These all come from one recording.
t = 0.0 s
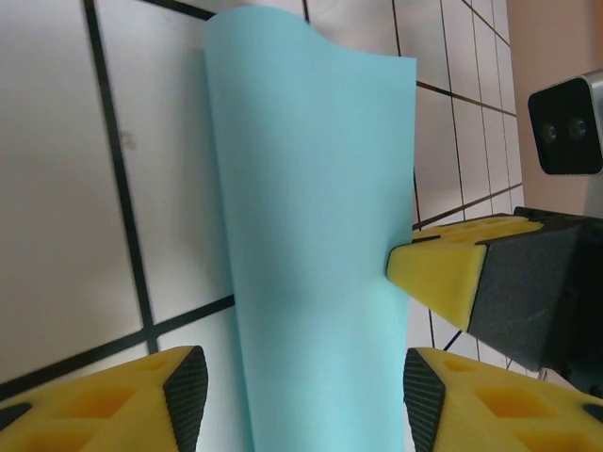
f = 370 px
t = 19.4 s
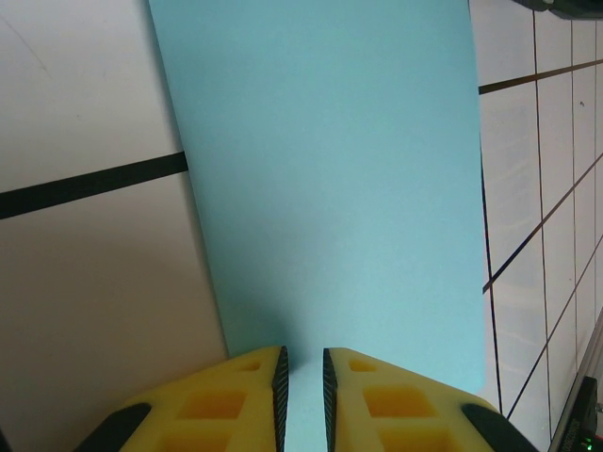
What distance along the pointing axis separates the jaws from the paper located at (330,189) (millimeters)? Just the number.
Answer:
35
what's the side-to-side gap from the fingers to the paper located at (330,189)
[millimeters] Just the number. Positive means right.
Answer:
7
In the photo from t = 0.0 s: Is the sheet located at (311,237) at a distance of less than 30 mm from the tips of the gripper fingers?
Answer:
nope
